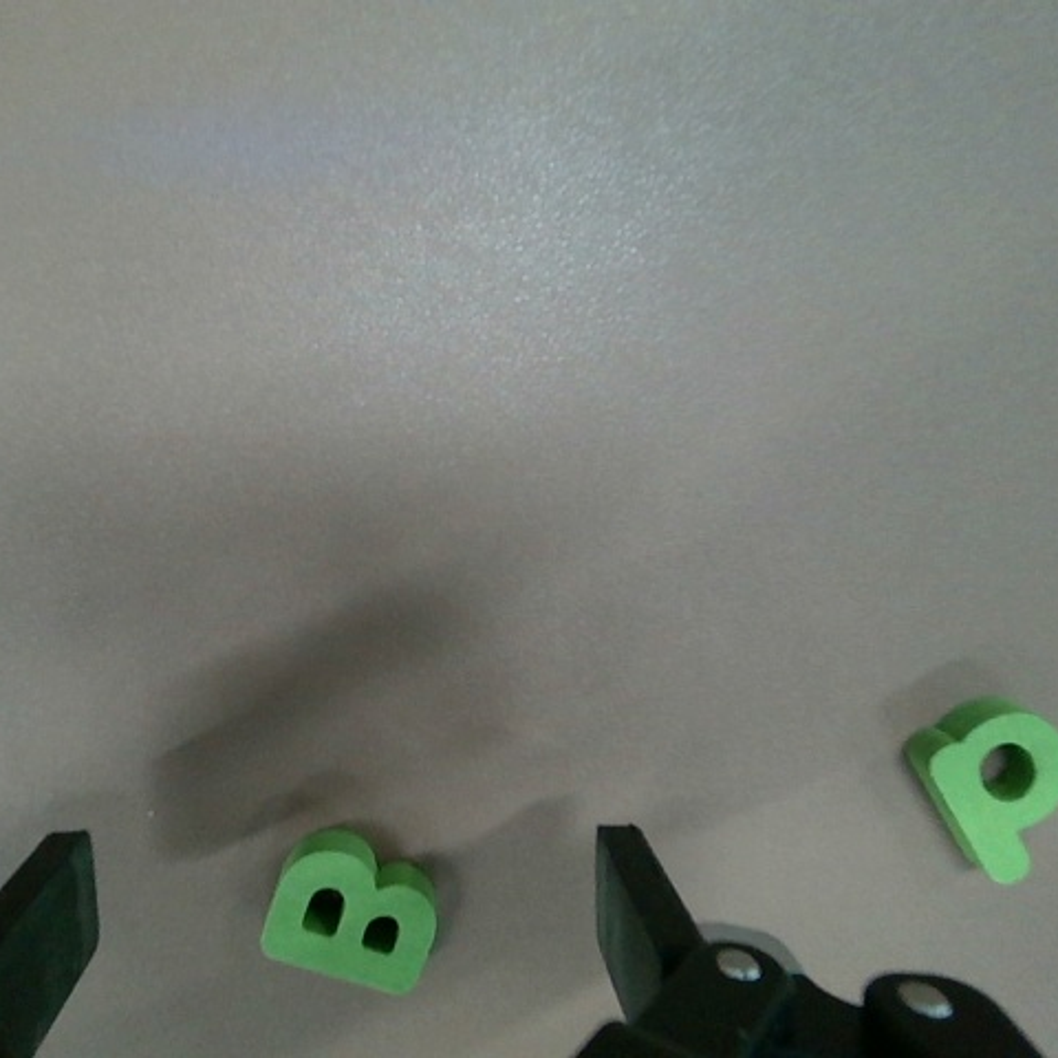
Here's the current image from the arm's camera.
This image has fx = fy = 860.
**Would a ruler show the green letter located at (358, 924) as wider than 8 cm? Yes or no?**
No

